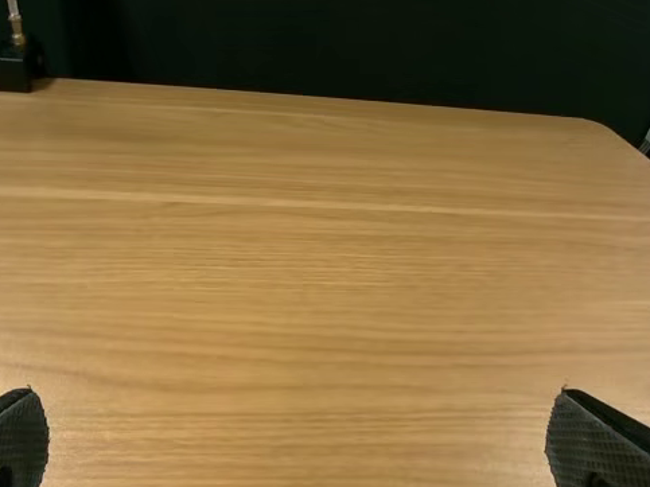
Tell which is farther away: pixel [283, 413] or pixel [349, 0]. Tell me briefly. It would be pixel [349, 0].
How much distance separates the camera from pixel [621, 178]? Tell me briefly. It's about 545 mm away.
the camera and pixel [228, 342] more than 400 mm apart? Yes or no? no
